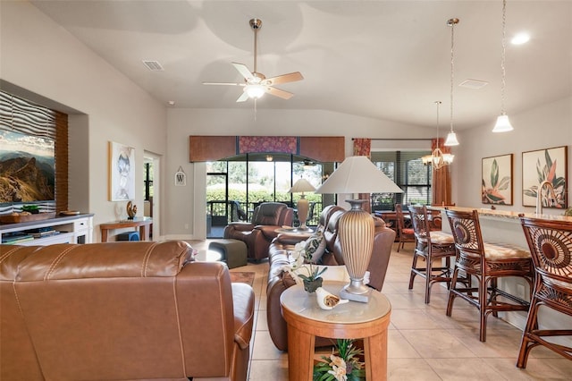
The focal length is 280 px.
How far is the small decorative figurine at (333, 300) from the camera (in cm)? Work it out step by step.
Opposite edges: (317, 288), (347, 303)
Real size ≈ 18.2 cm
Size in pixels = √((347 − 317)² + (303 − 288)²) = 34 px
Depth = focal length × real size ÷ size in pixels = 280 × 18.2 ÷ 34 = 149.9 cm
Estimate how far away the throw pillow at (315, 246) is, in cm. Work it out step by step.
Opposite edges: (316, 232), (316, 264)
Real size ≈ 24.3 cm
Size in pixels = 264 − 232 = 32 px
Depth = focal length × real size ÷ size in pixels = 280 × 24.3 ÷ 32 = 212.6 cm
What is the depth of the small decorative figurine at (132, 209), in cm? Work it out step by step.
Opposite edges: (131, 200), (131, 219)
Real size ≈ 32.3 cm
Size in pixels = 219 − 200 = 19 px
Depth = focal length × real size ÷ size in pixels = 280 × 32.3 ÷ 19 = 476.0 cm
